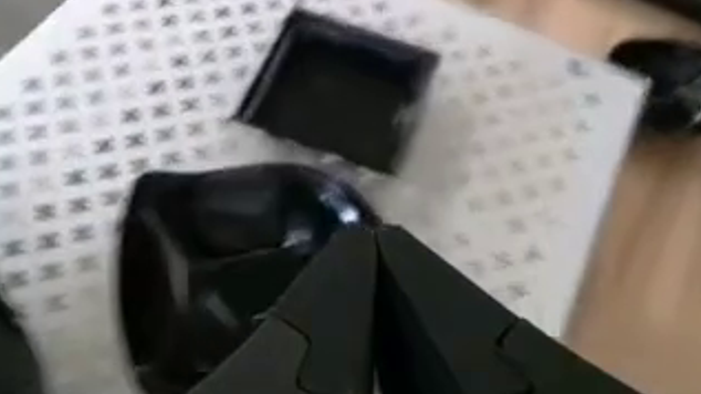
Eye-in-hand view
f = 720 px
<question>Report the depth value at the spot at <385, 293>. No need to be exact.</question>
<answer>approximately 3 in</answer>
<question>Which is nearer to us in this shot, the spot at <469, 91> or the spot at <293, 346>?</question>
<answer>the spot at <293, 346></answer>
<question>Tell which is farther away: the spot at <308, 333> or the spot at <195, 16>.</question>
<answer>the spot at <195, 16></answer>
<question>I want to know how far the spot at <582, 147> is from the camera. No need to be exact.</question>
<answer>approximately 11 in</answer>
